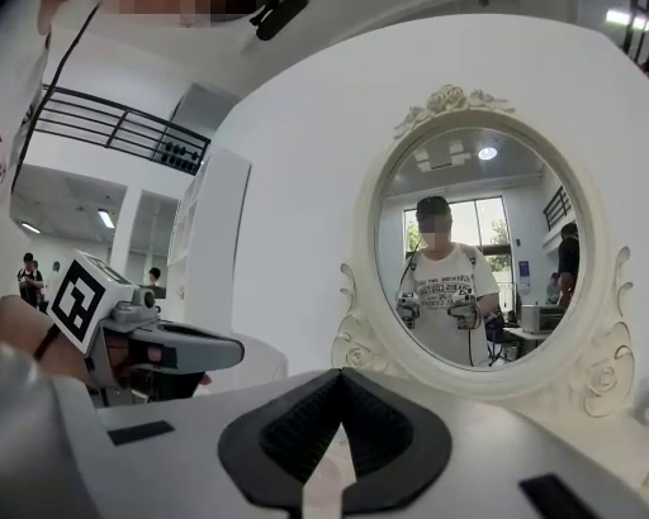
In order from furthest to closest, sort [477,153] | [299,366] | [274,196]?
[274,196]
[299,366]
[477,153]

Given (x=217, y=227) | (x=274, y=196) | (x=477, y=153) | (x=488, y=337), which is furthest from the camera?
(x=217, y=227)

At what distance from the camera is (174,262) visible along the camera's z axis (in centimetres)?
121.2

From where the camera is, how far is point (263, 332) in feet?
2.42

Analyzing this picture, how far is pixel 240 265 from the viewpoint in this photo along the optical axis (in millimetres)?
971

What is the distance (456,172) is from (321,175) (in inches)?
16.77

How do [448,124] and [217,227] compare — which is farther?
[217,227]

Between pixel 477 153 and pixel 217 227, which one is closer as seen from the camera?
pixel 477 153

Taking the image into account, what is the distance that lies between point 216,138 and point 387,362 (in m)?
3.49

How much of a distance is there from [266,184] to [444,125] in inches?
31.41

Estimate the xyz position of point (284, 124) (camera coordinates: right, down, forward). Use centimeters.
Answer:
(-22.9, -74.8, 94.9)

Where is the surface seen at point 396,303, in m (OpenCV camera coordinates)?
(0.159, 0.097, 0.399)

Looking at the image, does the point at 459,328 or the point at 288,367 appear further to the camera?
the point at 288,367

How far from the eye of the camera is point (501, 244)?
0.945ft

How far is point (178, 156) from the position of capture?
2.83 m

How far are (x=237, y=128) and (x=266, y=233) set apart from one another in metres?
1.65

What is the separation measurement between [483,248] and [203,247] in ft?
3.65

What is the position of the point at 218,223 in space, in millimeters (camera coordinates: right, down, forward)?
(-575, -201, 979)

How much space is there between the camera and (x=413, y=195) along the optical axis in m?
0.42

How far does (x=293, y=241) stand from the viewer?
26.86 inches

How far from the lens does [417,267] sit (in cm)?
38.6

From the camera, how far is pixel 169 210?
2.75 metres

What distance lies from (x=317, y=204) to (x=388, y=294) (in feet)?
1.24
